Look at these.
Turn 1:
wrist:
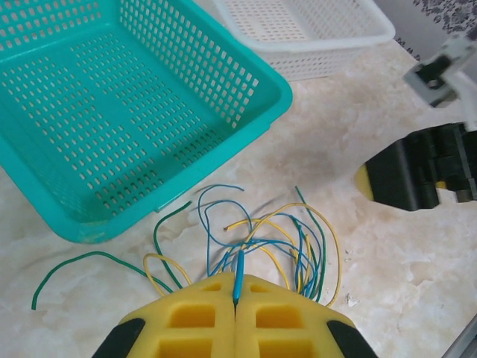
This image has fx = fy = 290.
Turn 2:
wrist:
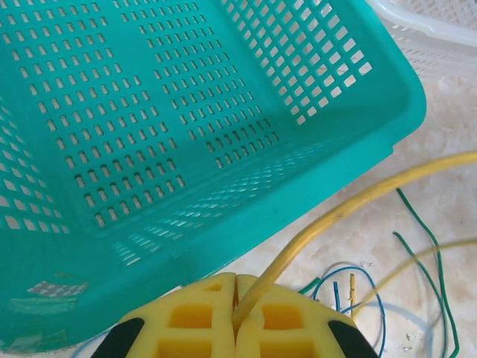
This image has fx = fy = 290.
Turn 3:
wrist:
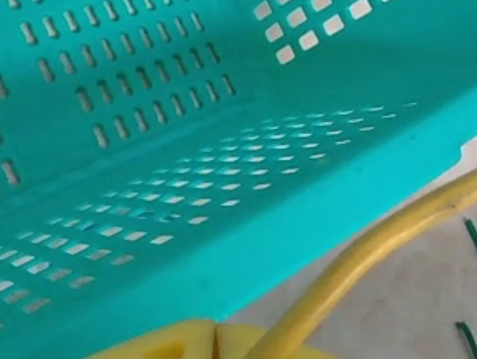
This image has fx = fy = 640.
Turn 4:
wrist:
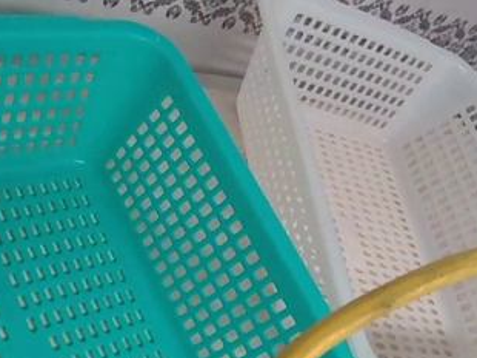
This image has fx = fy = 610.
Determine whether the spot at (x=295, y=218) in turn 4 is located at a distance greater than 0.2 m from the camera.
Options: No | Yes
Yes
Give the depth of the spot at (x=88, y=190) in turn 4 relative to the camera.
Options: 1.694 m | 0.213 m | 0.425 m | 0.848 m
0.425 m
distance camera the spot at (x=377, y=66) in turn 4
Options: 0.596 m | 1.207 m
0.596 m
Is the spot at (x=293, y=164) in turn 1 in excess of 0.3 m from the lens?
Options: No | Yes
Yes
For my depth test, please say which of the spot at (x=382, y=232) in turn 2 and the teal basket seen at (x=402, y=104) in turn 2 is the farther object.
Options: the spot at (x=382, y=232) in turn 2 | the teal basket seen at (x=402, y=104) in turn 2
the spot at (x=382, y=232) in turn 2
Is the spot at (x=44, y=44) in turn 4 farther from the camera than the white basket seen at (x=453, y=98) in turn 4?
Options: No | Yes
No
